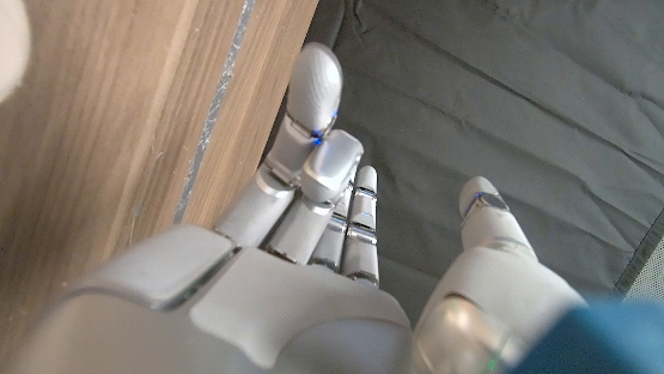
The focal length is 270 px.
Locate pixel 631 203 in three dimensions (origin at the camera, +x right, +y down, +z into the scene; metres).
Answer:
(0.620, 0.031, 0.516)

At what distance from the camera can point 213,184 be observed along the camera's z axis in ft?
1.087

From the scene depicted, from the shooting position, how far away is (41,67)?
0.111 meters

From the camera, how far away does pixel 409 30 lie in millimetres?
493

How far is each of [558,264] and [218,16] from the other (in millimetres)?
705

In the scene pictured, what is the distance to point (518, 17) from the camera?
484mm

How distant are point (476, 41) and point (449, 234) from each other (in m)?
0.340

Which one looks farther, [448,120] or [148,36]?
[448,120]

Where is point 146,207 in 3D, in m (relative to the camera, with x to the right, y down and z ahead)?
(-0.142, 0.015, 0.213)

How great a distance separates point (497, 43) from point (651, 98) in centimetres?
32.4

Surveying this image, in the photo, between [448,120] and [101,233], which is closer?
[101,233]

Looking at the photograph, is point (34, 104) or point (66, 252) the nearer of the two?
point (34, 104)

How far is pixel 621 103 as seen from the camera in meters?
0.493

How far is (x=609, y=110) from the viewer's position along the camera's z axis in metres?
0.495

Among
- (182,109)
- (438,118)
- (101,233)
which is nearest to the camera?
(101,233)

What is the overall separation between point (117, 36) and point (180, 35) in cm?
4.7

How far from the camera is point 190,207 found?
0.961 ft

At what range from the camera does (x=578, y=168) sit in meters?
0.510

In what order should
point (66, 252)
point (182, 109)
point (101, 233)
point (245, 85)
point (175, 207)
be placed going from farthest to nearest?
1. point (245, 85)
2. point (175, 207)
3. point (182, 109)
4. point (101, 233)
5. point (66, 252)

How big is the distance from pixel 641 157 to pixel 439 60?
452 millimetres

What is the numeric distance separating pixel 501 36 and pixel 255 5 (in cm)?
45.7

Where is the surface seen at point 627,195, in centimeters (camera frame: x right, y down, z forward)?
(60.9, 1.7, 51.5)

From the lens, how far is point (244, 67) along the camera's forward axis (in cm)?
29.3
